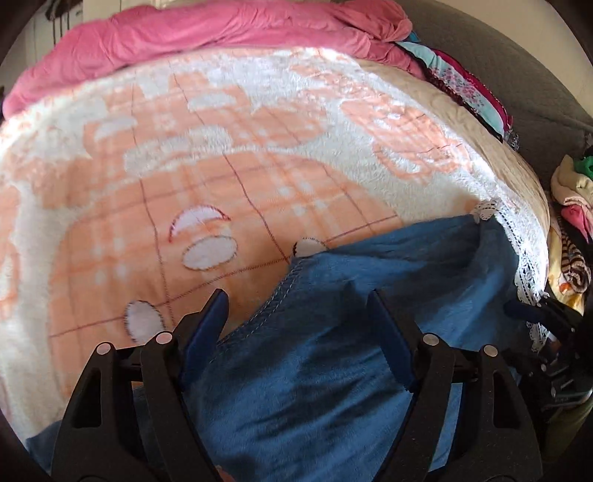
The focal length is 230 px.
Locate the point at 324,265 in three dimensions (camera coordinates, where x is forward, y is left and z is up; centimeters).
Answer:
(12.2, -1.5, -1.5)

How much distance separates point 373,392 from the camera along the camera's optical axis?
96mm

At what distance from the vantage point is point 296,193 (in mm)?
175

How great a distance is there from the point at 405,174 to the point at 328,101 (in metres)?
0.154

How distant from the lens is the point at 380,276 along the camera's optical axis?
5.16 inches

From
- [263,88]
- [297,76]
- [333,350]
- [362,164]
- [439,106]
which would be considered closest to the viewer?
[333,350]

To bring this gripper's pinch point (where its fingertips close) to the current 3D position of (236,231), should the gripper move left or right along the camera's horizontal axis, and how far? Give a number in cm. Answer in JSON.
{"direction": "left", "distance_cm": 4.0}

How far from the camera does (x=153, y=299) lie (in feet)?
0.363

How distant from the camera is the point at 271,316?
4.25 inches

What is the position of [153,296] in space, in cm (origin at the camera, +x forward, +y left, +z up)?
(11.2, 8.4, -3.5)

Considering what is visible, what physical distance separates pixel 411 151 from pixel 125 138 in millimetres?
340

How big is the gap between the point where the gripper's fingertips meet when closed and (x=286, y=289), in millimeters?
18

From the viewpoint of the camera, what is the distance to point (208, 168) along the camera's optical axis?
0.170 m

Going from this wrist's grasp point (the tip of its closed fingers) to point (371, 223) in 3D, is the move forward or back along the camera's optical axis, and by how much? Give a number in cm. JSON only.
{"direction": "forward", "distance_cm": 4.5}

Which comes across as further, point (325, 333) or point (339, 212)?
point (339, 212)

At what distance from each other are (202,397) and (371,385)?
0.281 feet

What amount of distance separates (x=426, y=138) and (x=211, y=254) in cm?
33.9

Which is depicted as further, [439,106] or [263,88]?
[439,106]

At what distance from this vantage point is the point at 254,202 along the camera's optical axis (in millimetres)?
162

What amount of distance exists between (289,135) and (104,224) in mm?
187

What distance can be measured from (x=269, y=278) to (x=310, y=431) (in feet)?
0.300

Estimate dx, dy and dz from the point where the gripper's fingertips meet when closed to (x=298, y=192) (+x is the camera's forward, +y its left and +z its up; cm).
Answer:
(4.5, -0.1, 6.9)

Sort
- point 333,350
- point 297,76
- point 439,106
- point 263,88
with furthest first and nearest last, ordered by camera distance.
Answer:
point 439,106 > point 297,76 > point 263,88 > point 333,350

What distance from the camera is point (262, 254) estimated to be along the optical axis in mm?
143

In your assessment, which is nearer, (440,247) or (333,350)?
(333,350)

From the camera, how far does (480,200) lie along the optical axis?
241 millimetres

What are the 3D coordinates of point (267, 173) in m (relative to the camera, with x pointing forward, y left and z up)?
(0.180, 0.024, 0.052)
